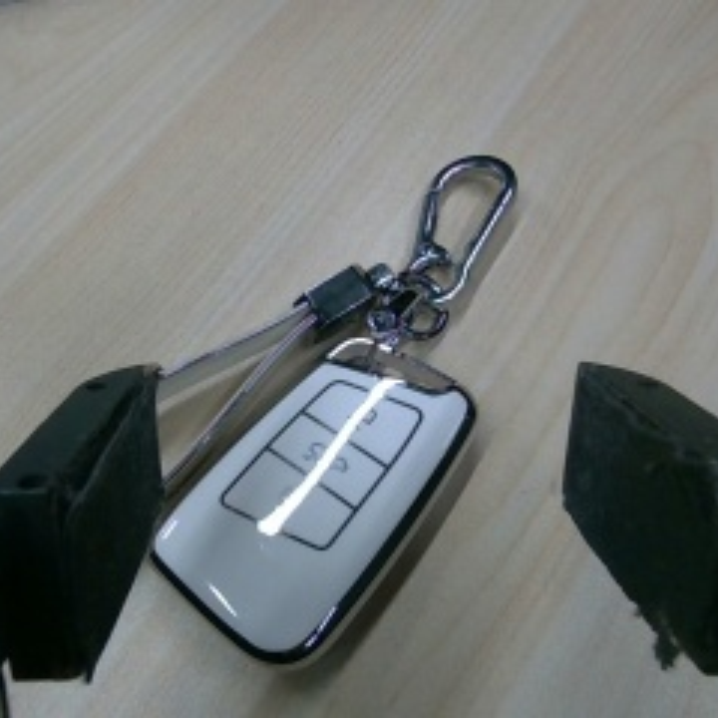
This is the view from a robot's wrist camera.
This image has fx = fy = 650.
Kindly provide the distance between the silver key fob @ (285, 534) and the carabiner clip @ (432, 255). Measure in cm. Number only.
7.6
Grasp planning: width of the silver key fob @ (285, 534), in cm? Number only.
3.7
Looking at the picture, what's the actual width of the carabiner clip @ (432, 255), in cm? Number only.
1.8
